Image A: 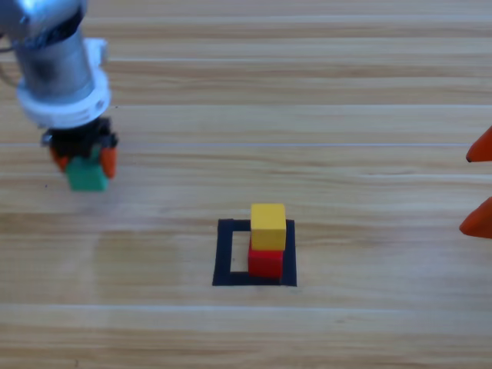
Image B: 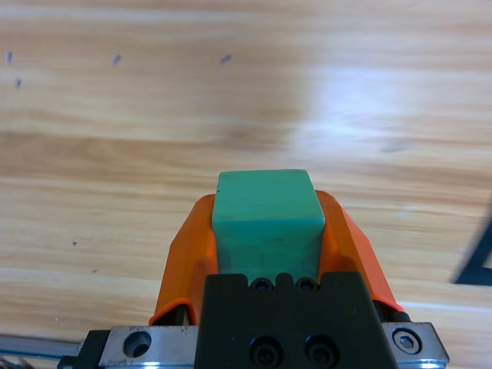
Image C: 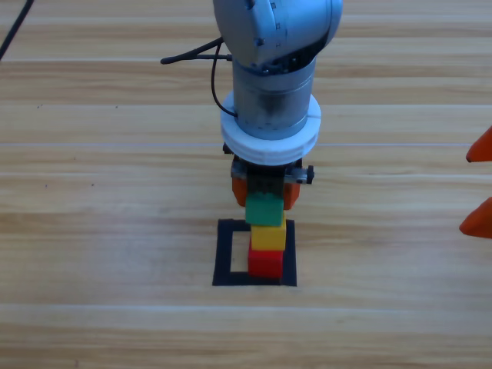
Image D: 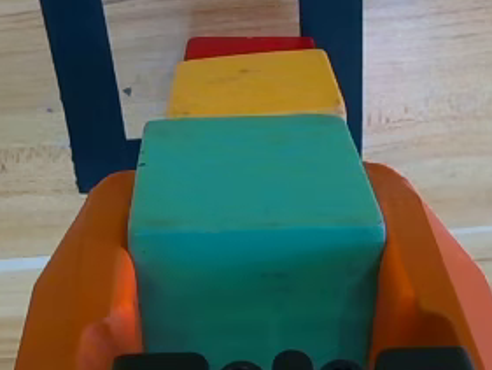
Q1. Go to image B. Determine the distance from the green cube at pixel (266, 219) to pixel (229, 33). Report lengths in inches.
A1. About 4.7 inches

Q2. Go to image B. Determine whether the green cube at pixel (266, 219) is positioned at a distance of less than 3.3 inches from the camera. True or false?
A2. False

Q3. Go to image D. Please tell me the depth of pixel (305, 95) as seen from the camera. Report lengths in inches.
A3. About 6.2 inches

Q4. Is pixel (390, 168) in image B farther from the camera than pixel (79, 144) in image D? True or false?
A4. False

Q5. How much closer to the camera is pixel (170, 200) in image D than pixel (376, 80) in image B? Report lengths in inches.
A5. 2.4 inches

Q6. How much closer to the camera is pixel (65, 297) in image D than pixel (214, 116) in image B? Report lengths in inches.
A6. 3.8 inches

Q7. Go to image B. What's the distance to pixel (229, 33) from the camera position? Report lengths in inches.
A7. About 6.8 inches

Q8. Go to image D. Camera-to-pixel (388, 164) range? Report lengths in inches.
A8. About 9.7 inches

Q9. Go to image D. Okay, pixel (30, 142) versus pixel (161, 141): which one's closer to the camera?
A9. Pixel (161, 141)

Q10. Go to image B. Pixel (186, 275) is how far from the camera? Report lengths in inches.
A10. About 3.6 inches

